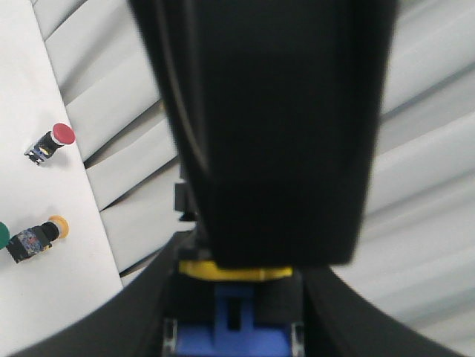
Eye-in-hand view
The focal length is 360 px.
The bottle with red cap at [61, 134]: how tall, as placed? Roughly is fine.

78 mm

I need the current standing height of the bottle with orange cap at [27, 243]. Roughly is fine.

36 mm

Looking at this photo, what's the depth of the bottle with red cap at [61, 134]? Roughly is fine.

595 mm

